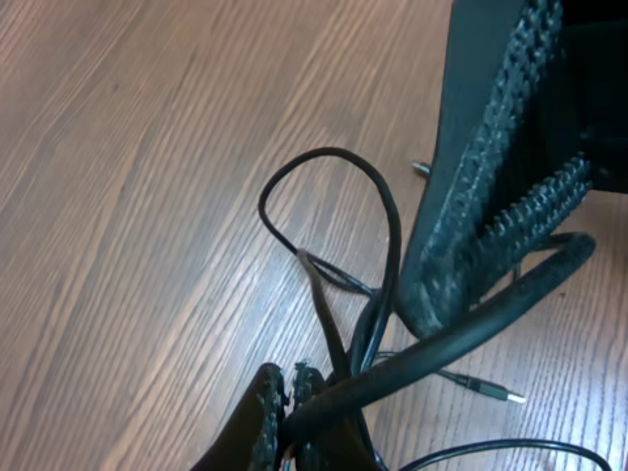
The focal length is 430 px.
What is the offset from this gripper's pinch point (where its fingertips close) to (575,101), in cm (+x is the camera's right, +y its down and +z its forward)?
(7.4, -6.9, 2.0)

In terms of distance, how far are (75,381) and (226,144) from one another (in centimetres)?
25.3

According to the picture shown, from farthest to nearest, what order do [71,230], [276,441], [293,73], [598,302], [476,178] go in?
[293,73], [71,230], [598,302], [476,178], [276,441]

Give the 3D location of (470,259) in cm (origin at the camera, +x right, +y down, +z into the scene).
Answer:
(3.5, 0.5, 9.6)

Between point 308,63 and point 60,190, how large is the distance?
280mm

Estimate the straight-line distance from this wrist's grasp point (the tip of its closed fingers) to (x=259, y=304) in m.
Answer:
0.275

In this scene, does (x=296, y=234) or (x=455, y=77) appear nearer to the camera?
(x=455, y=77)

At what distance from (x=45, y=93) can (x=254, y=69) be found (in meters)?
0.231

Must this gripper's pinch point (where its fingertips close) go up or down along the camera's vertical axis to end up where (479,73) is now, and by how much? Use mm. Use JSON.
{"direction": "up", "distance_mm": 66}

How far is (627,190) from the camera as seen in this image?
12.0 cm

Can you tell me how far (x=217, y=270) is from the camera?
376mm

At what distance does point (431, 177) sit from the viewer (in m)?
0.086

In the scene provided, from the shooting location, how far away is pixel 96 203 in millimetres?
403

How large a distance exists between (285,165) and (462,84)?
0.322 metres

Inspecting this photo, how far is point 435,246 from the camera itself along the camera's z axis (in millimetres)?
87

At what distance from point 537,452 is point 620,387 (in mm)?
82

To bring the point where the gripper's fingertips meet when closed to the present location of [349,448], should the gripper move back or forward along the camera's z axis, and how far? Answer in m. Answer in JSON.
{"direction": "back", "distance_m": 0.034}

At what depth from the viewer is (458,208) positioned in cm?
8.9

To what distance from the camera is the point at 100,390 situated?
351mm

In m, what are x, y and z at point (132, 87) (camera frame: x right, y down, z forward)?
(-0.192, -0.157, 0.441)

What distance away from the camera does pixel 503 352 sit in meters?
0.343

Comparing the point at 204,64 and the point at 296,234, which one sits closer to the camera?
the point at 296,234

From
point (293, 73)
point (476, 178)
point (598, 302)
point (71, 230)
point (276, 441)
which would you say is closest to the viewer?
point (276, 441)

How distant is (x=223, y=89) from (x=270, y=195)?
0.130 metres

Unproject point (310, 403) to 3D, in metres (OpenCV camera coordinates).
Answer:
(-0.001, 0.029, 0.074)

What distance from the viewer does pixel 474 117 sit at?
0.283ft

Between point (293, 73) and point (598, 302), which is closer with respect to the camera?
point (598, 302)
